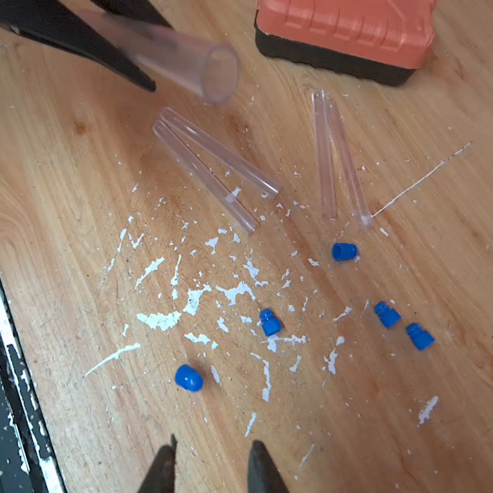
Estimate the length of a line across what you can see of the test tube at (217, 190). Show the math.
Physical size ≈ 15.6 cm
Endpoints: (154, 123), (255, 230)
Size in the image = √((255 - 154)² + (230 - 123)²) = 147 px
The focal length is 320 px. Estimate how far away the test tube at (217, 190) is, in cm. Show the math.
Distance from the camera = focal length × physical size / size in the image = 320 × 15.6 / 147 = 34.0 cm
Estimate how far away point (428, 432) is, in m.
0.28
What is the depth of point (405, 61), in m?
0.35
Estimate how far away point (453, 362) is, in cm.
29.5
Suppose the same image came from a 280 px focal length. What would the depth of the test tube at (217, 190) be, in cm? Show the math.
Distance from the camera = focal length × physical size / size in the image = 280 × 15.6 / 147 = 29.7 cm
